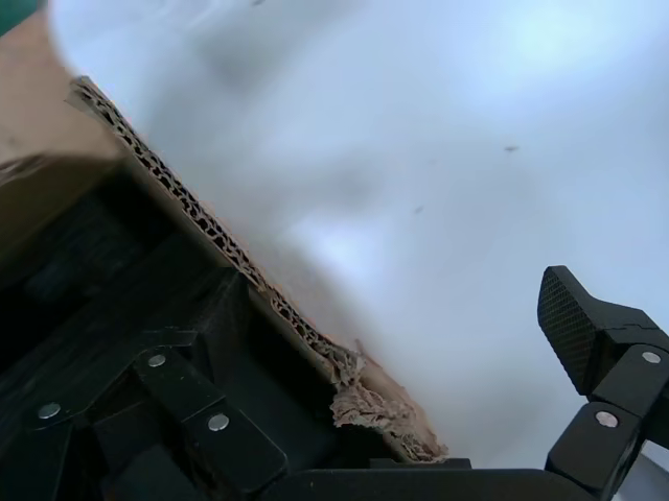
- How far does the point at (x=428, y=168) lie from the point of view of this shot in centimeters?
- 32.6 centimeters
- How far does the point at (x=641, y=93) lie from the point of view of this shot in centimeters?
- 34.9 centimeters
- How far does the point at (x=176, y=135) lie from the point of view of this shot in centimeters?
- 28.3 centimeters
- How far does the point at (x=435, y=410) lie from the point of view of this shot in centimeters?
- 39.4 centimeters
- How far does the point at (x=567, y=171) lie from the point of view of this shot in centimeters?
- 35.3 centimeters
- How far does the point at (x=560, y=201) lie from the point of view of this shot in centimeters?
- 36.0 centimeters
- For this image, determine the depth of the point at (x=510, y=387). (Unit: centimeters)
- 40.9 centimeters
